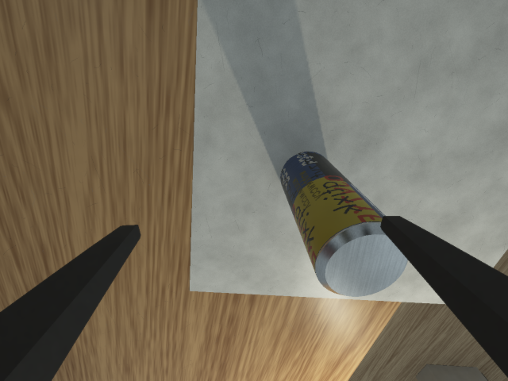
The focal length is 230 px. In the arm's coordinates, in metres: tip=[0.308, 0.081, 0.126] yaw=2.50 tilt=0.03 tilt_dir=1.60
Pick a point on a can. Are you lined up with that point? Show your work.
Can: at (340, 228)
Where the gripper would land: (249, 144)
Error right in the picture: about 0.042 m
Error up in the picture: about -0.013 m
Picture right, in the arm's axes = (cos(yaw), sin(yaw)) = (cos(2.50), sin(2.50)) = (-0.801, 0.598)
Picture up, in the arm's axes = (-sin(yaw), cos(yaw)) = (-0.598, -0.801)
Move = error right * picture right + error up * picture up = 0.042 * (-0.801, 0.598) + (-0.013) * (-0.598, -0.801) = (-0.026, 0.036) m
Goal = tip + move = (0.308, 0.081) + (-0.026, 0.036) = (0.282, 0.117) m
Distance to move = sqrt((-0.026)^2 + 0.036^2) = 0.044 m
Lined up (within 0.02 m)? 0.044 >= 0.02, so no
